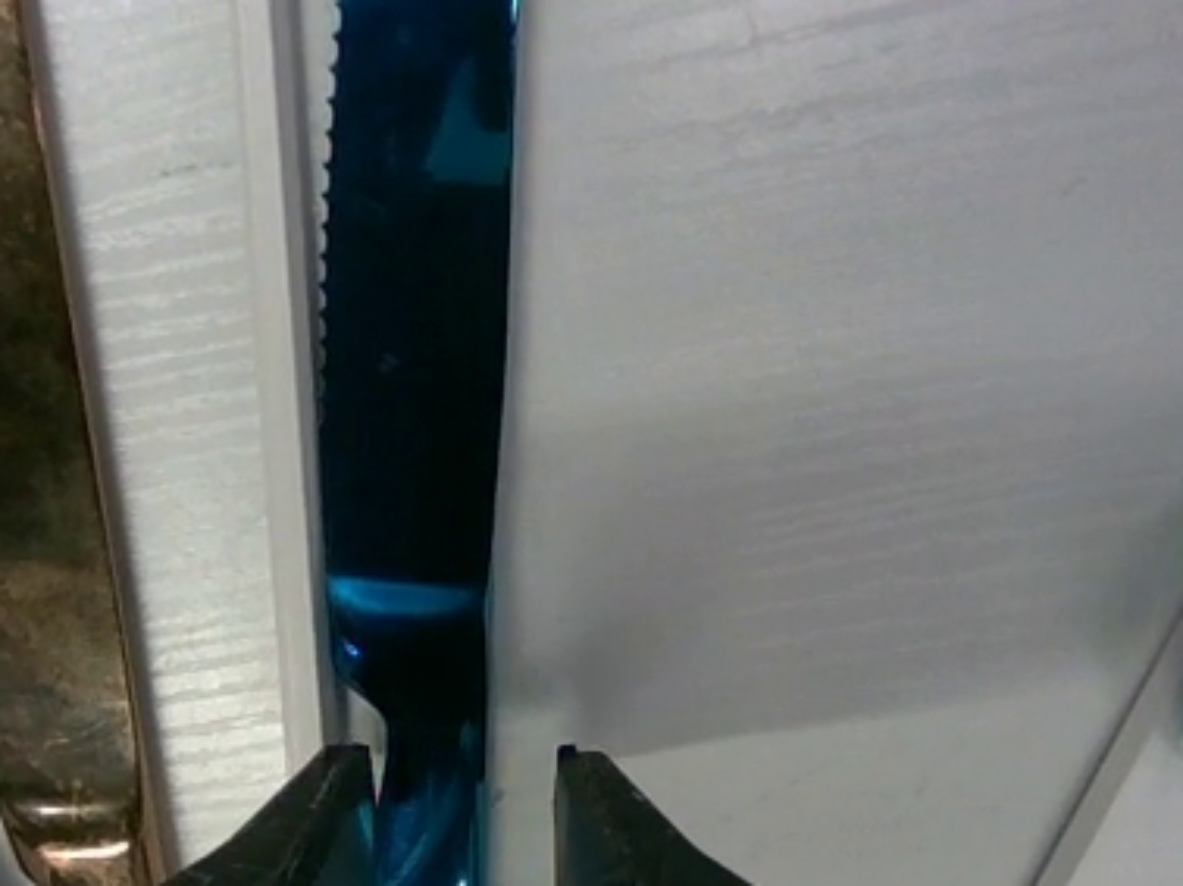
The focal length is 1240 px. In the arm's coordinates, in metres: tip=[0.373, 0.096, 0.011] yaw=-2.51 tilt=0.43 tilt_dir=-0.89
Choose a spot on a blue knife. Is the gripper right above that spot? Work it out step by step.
Blue knife: at (417, 217)
Going straight down, the gripper lands at: (460, 758)
Offset right in the image ≈ -0.004 m
Offset up in the image ≈ 0.065 m
Image right, in the arm's axes = (cos(yaw), sin(yaw)) = (cos(-2.51), sin(-2.51)) = (-0.807, -0.590)
Image up, in the arm's axes = (-sin(yaw), cos(yaw)) = (0.590, -0.807)
Move = offset right × image right + offset up × image up = -0.004 × (-0.807, -0.590) + 0.065 × (0.590, -0.807) = (0.042, -0.050) m
Target = tip + move = (0.373, 0.096) + (0.042, -0.050) = (0.415, 0.046) m
Length of the move = √(0.042² + (-0.050)²) = 0.065 m
Lined up (within 0.02 m)? 0.065 ≥ 0.02, so no
